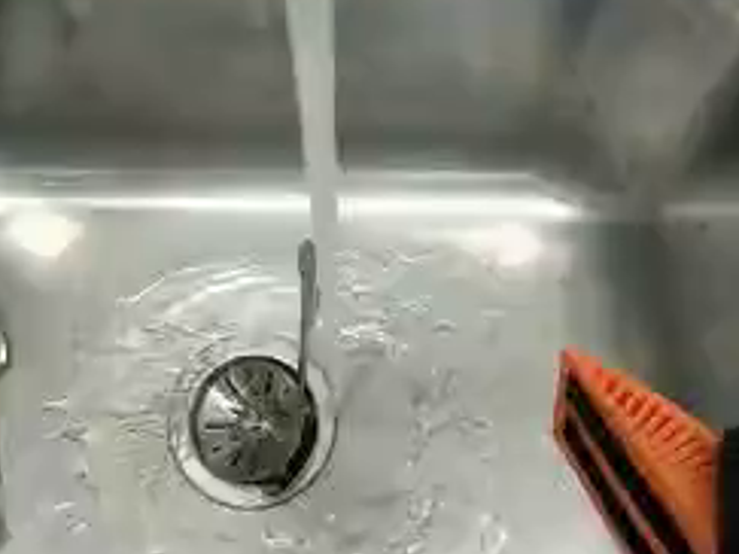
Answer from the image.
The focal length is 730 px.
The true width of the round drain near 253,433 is 3.9 in.
